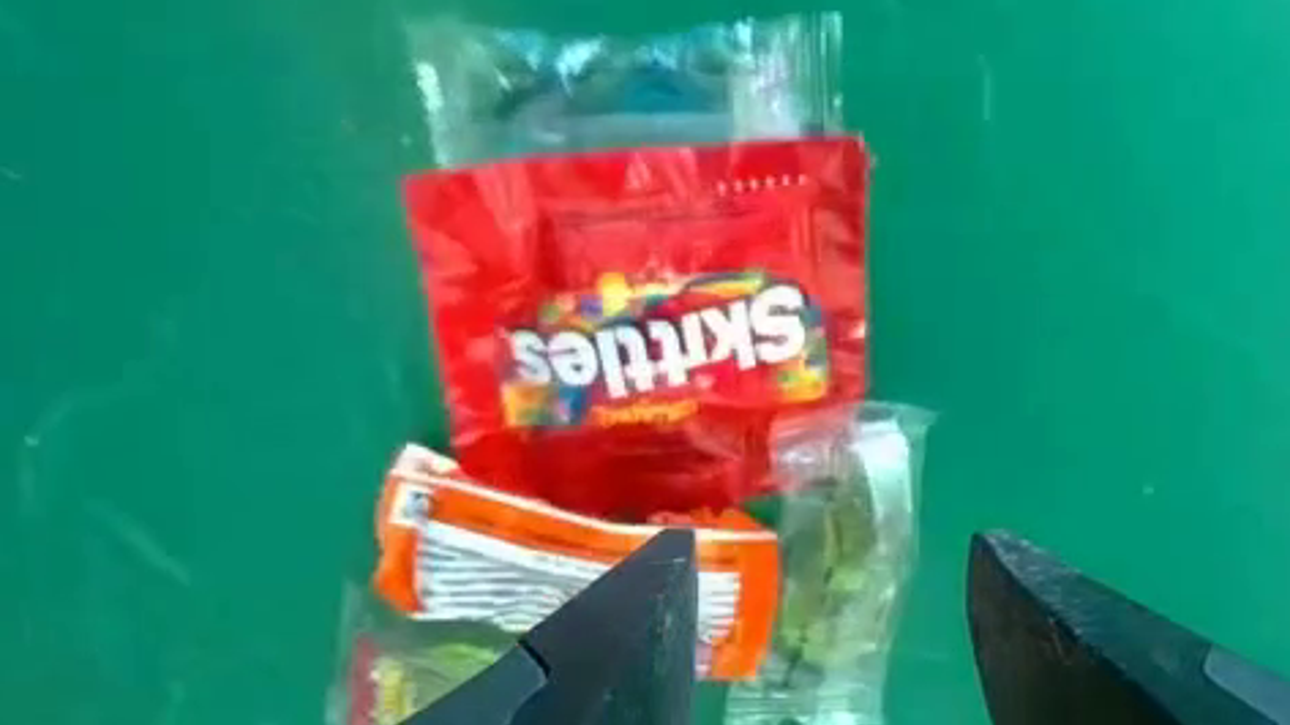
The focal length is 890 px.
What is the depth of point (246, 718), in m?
0.19
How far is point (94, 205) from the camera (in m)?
0.16
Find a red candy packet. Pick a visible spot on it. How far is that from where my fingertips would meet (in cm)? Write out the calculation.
Where the fingertips would meet: pixel (858, 582), depth ~ 10.9 cm
Red candy packet: pixel (647, 273), depth ~ 16.2 cm
Ahead = object depth - fingertip depth = 16.2 - 10.9 = 5.3 cm
Right of the fingertips ~ -3.3 cm
Down from the fingertips ~ -4.7 cm
Distance = sqrt(ahead**2 + right**2 + down**2) = sqrt(5.3**2 + (-3.3)**2 + (-4.7)**2) = 7.8 cm
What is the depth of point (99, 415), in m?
0.17
